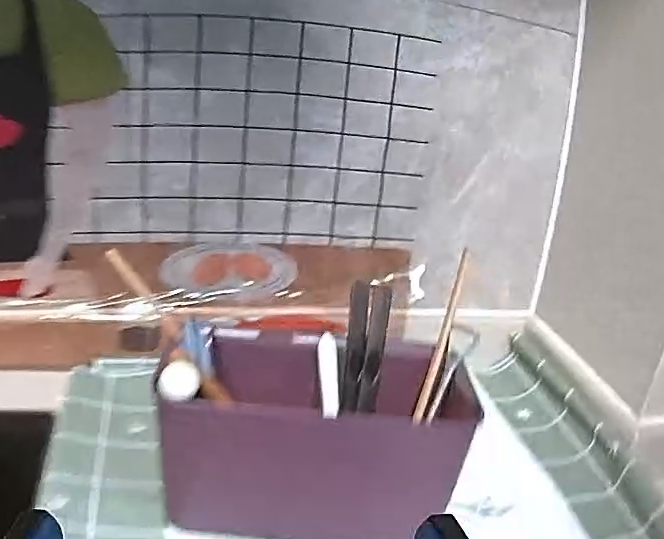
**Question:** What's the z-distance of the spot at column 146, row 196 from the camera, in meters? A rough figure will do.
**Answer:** approx. 0.49 m

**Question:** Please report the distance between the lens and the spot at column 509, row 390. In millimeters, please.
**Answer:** approx. 580 mm

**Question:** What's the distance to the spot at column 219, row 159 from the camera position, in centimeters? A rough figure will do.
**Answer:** approx. 50 cm

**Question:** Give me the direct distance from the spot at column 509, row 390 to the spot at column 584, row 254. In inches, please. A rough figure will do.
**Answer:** approx. 6 in

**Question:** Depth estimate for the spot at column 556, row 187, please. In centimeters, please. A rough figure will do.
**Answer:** approx. 58 cm

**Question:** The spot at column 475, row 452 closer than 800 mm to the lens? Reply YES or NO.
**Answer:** YES

